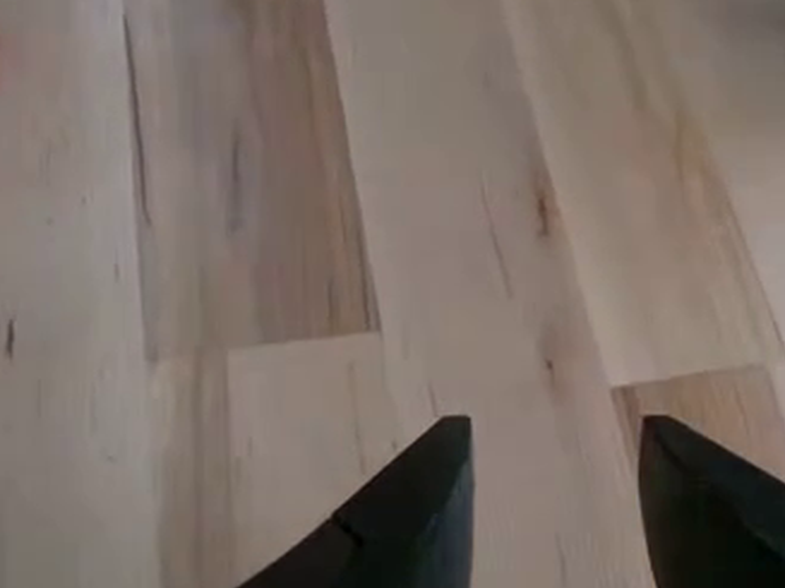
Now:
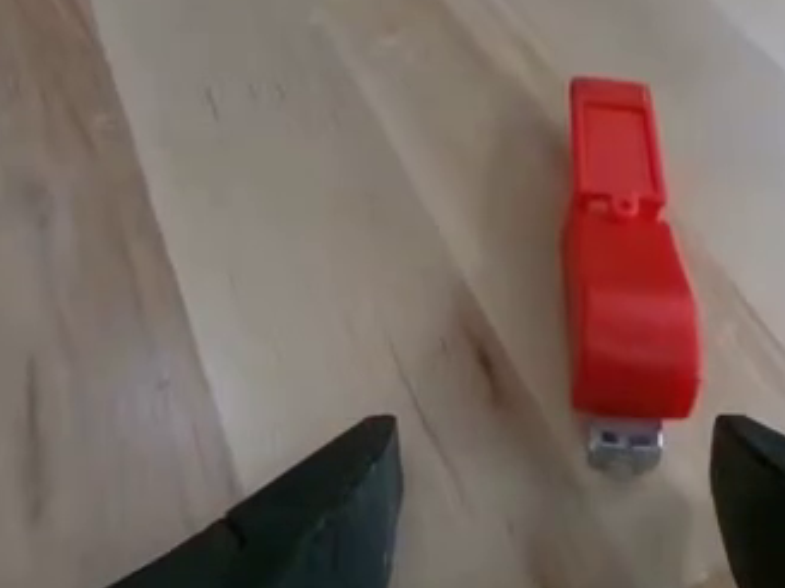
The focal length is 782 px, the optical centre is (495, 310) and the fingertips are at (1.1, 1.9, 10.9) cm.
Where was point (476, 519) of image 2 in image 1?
[513, 303]
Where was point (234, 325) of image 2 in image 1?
[376, 141]
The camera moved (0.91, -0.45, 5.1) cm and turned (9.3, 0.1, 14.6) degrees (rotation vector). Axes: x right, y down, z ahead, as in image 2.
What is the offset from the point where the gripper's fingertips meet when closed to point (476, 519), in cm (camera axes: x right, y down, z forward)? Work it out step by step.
In image 1: (513, 303)
Lens distortion: small
Without the rotation = (513, 303) rotated by (-9.3, -0.1, -14.6) degrees = (526, 425)
Shift in y = 425 - 519 = -94 px
Pixels from centre = 425 - 310 = 115 px
Depth = (focal length × move down - pixels from centre × move ahead) / shift = (782 × (-0.45) - 115 × 5.1) / (-94) = (-351.9 - 586.5) / (-94) = -938.4 / (-94) = 10.0 cm
Right of the camera = (x - centre x) × depth / focal length = (476 - 495) × 10.0 / 782 = -0.2 cm
Down from the camera = (y - centre y) × depth / focal length = (519 - 310) × 10.0 / 782 = 2.7 cm
Offset = (right, down, depth) - fingertips = (-0.2, 2.7, 10.0) - (1.1, 1.9, 10.9) = (-1.3, 0.8, -0.9) cm
If I closed now, would that point be between the fingertips? yes
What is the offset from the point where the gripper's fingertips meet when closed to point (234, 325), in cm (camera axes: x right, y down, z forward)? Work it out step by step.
In image 1: (376, 141)
Lens distortion: small
Without the rotation = (376, 141) rotated by (-9.3, -0.1, -14.6) degrees = (355, 304)
Shift in x = 355 - 234 = 121 px
Pixels from centre = 355 - 495 = -140 px
Depth = (focal length × move right - pixels from centre × move ahead) / shift = (782 × 0.91 - (-140) × 5.1) / 121 = (711.62 - (-714)) / 121 = 1425.62 / 121 = 11.8 cm
Right of the camera = (x - centre x) × depth / focal length = (234 - 495) × 11.8 / 782 = -3.9 cm
Down from the camera = (y - centre y) × depth / focal length = (325 - 310) × 11.8 / 782 = 0.2 cm
Offset = (right, down, depth) - fingertips = (-3.9, 0.2, 11.8) - (1.1, 1.9, 10.9) = (-5.0, -1.7, 0.9) cm
If I closed now, would that point be between the fingertips? no
